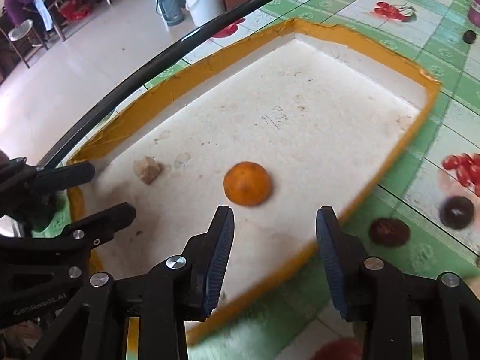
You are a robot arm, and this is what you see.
Q1. Depth estimate for the tray located at x=320, y=105, please. Measure in centimeters.
A1. 23.9

Q2. For a two-finger grasp, how wide is the orange located at x=246, y=183? Measure in centimeters.
A2. 3.3

Q3. Quick one: depth of the orange located at x=246, y=183? Measure in centimeters.
A3. 17.4

